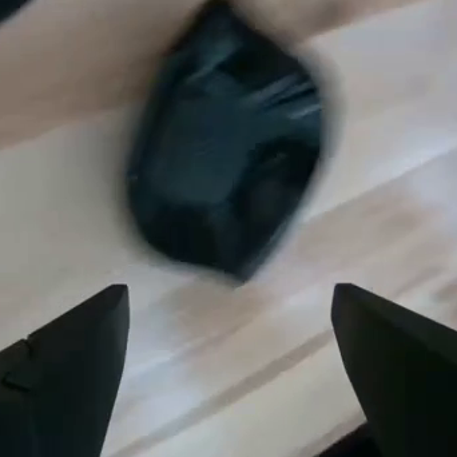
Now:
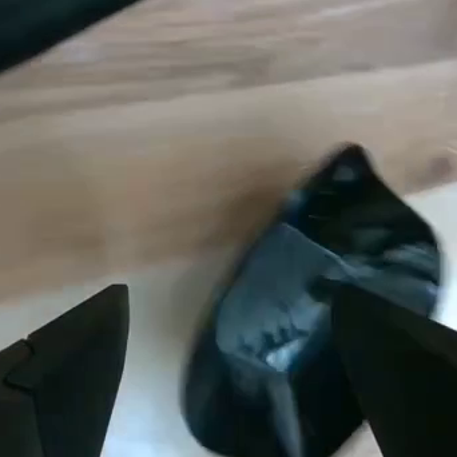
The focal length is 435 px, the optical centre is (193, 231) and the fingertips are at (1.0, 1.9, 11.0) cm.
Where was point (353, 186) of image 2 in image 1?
[230, 34]
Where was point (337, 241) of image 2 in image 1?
[231, 88]
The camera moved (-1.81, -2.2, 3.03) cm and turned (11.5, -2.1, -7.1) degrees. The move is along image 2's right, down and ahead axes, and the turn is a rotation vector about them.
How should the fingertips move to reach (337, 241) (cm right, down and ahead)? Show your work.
In image 1: (231, 88)
Lens distortion: small
Without the rotation = (231, 88) rotated by (-11.5, 2.1, 7.1) degrees = (257, 186)
Parallax in x = 257 − 337 = -80 px
Pixels from centre = 257 − 193 = 64 px
Depth = (focal length × move right − pixels from centre × move ahead) ÷ parallax = (435 × (-1.81) − 64 × 3.03) ÷ (-80) = (-787.35 − 193.92) ÷ (-80) = -981.27 ÷ (-80) = 12.3 cm
Right of the camera = (x − centre x) × depth ÷ focal length = (337 − 193) × 12.3 ÷ 435 = 4.1 cm
Down from the camera = (y − centre y) × depth ÷ focal length = (241 − 231) × 12.3 ÷ 435 = 0.3 cm
From the fingertips = (right, down, depth) − fingertips = (4.1, 0.3, 12.3) − (1.0, 1.9, 11.0) = (3.1, -1.6, 1.3) cm
Would closing now pinch that exact spot? no
